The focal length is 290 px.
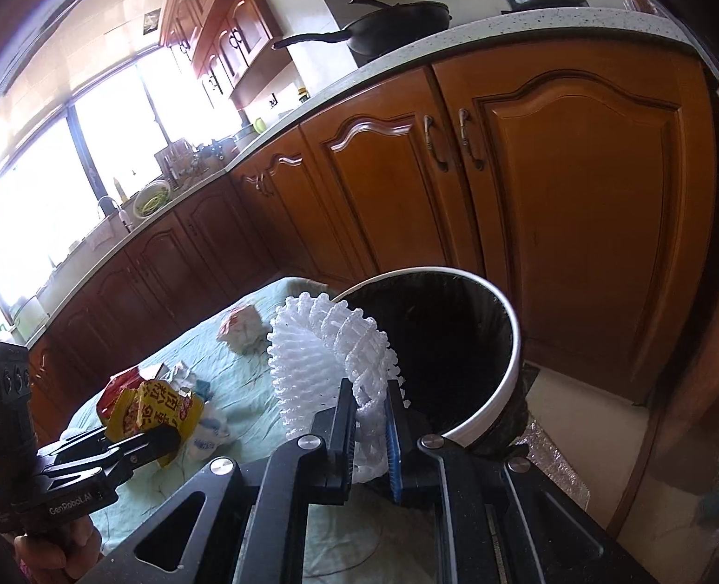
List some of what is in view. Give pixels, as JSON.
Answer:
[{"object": "white trash bin", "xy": [509, 365]}, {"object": "white foam fruit net", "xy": [327, 356]}]

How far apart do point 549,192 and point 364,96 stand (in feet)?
1.290

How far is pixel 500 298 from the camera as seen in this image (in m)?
0.211

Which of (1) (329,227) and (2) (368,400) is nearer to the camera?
(2) (368,400)

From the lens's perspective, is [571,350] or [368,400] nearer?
[368,400]

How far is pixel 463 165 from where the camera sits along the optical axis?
1.480 feet

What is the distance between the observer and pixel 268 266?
1.647 metres

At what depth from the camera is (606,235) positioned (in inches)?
12.26

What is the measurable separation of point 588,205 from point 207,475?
0.497 m

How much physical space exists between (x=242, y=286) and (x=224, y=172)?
26.40 inches

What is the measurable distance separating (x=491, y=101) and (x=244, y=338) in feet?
1.596

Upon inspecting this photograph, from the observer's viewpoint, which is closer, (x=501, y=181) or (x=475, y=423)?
(x=475, y=423)

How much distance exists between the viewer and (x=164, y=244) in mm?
1242

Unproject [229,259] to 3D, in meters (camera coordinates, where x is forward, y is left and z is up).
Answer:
(1.486, 0.726, 0.194)

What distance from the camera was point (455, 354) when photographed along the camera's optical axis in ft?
0.970

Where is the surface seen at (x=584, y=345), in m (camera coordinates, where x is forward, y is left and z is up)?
(0.448, -0.465, -0.102)

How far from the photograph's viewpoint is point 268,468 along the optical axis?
0.206 ft

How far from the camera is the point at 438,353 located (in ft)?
1.005
